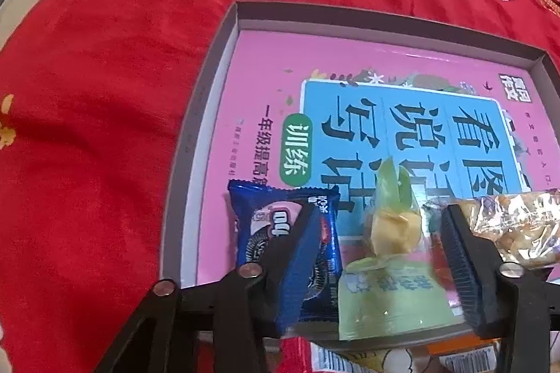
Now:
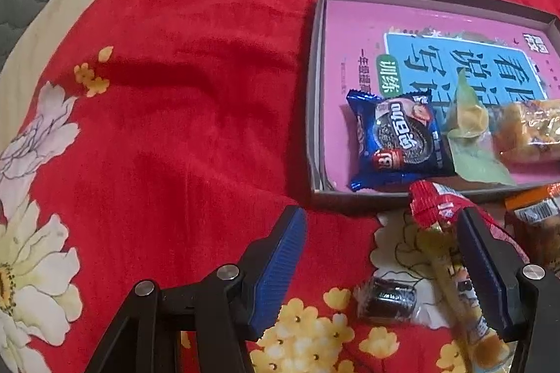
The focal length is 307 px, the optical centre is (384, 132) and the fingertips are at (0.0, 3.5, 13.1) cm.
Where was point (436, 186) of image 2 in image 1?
[313, 352]
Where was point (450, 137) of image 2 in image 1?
[349, 272]
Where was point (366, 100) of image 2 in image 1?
[250, 196]
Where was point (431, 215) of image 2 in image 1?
out of view
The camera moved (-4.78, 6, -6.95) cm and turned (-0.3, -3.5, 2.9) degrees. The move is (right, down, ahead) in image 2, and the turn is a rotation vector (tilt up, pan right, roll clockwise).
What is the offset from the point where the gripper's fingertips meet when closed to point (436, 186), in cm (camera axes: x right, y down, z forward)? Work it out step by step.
Same point in image 1: (313, 352)
Lens distortion: too large to triangulate
Depth ≈ 17.0 cm
Right of the camera = (x - centre x) * depth / focal length = (436 - 384) * 17.0 / 307 = 2.9 cm
Down from the camera = (y - centre y) * depth / focal length = (186 - 132) * 17.0 / 307 = 3.0 cm
Offset = (right, down, depth) - fingertips = (2.9, 3.0, 17.0) - (0.0, 3.5, 13.1) = (2.9, -0.5, 3.9) cm
Is that point where the fingertips would close? no
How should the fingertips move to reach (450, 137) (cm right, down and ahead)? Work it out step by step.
Same point in image 1: (349, 272)
Lens distortion: large, but it has little effect on this depth
With the camera's turn undone = (349, 272) rotated by (0.3, 3.5, -2.9) degrees = (375, 271)
Parallax in y = 271 - 137 = 134 px
Pixels from centre = 271 - 132 = 139 px
Depth = (focal length * move down - pixels from centre * move ahead) / parallax = (307 * 6 - 139 * (-6.95)) / 134 = (1842 - (-966.05)) / 134 = 2808.05 / 134 = 21.0 cm
Right of the camera = (x - centre x) * depth / focal length = (450 - 384) * 21.0 / 307 = 4.5 cm
Down from the camera = (y - centre y) * depth / focal length = (137 - 132) * 21.0 / 307 = 0.3 cm
Offset = (right, down, depth) - fingertips = (4.5, 0.3, 21.0) - (0.0, 3.5, 13.1) = (4.5, -3.2, 7.9) cm
Is that point where the fingertips would close? no
